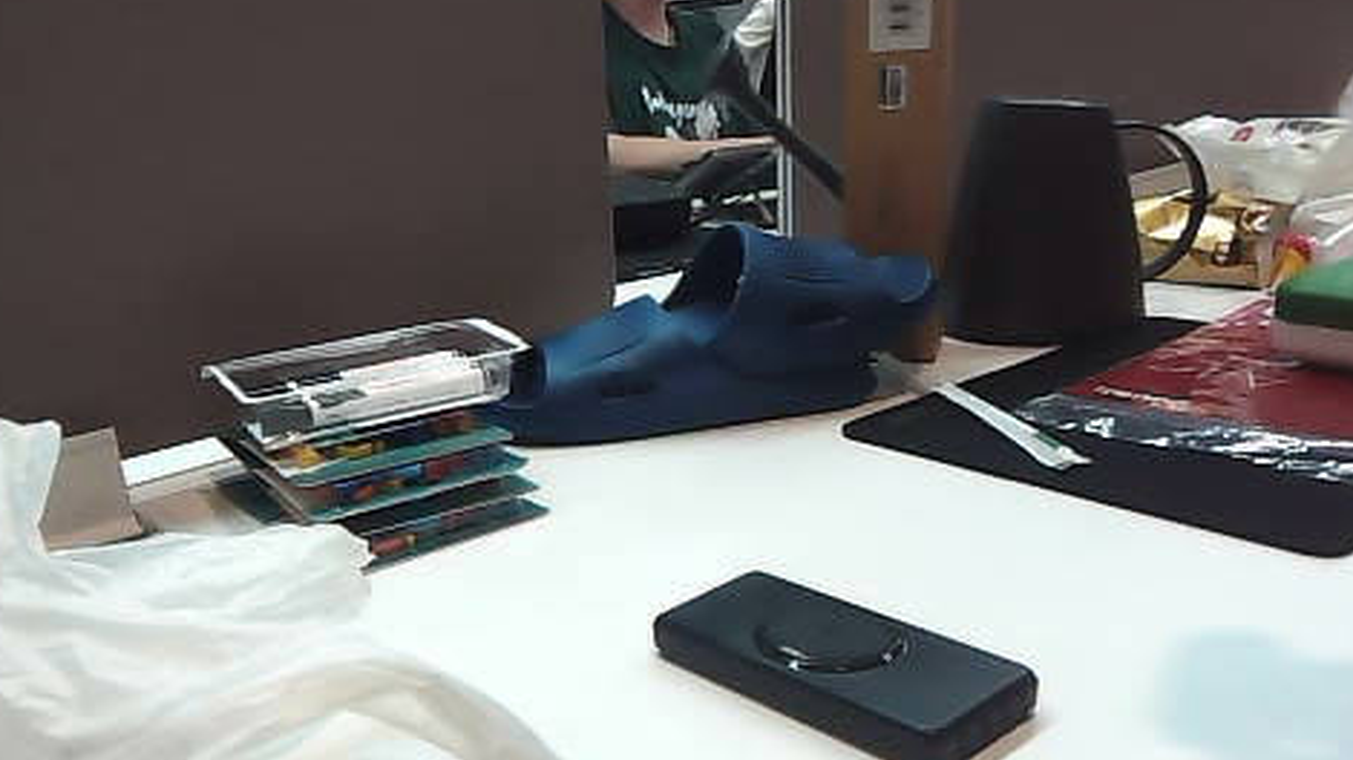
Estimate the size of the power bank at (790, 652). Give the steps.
True size: about 14.0 cm
Endpoints: (672, 609), (1007, 733)
Size in pixels = sqrt((1007 - 672)^2 + (733 - 609)^2) = 357 px
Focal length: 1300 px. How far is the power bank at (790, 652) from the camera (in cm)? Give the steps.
Depth = focal length * true size / size in pixels = 1300 * 14.0 / 357 = 51.0 cm
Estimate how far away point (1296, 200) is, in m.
1.102
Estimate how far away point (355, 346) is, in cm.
79.6
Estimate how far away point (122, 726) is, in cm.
24.6
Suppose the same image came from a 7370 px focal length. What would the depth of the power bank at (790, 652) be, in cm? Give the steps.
Depth = focal length * true size / size in pixels = 7370 * 14.0 / 357 = 289.0 cm
